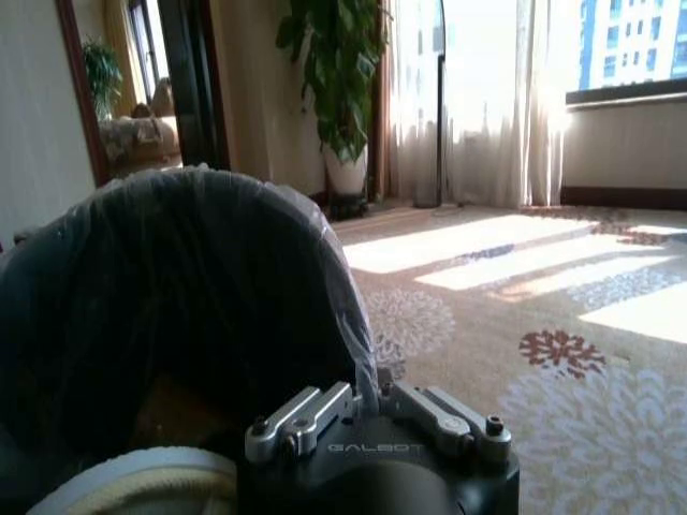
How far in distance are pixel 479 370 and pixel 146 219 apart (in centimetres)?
92.2

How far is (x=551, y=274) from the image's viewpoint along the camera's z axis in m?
1.412

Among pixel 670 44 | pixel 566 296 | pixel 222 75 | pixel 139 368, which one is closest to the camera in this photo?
pixel 139 368

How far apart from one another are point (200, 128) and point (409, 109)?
1675 millimetres

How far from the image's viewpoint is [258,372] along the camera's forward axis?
0.221 m

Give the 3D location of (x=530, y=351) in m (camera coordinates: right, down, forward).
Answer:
(0.525, 0.185, 0.994)

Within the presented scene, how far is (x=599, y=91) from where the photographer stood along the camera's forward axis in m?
2.164

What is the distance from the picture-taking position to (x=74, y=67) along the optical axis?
6.428ft

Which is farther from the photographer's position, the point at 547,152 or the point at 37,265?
the point at 547,152

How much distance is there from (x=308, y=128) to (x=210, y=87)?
2.502ft

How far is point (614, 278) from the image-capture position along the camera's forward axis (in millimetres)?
1314

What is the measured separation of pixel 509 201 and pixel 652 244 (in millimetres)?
888

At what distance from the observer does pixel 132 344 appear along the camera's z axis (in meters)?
0.206

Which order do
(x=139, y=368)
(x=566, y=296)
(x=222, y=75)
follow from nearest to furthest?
1. (x=139, y=368)
2. (x=566, y=296)
3. (x=222, y=75)

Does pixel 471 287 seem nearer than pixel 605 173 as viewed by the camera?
Yes

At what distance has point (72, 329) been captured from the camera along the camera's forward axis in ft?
0.626

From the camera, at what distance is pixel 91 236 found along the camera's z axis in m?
0.192

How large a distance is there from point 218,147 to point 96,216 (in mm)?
2742

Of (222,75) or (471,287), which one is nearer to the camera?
(471,287)

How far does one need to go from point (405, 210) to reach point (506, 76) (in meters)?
0.927

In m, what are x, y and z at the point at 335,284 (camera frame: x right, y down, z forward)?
(-0.006, 0.008, 0.196)

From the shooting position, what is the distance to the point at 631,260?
1.434m

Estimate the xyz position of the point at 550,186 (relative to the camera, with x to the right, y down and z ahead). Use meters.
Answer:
(1.316, -0.382, 2.251)
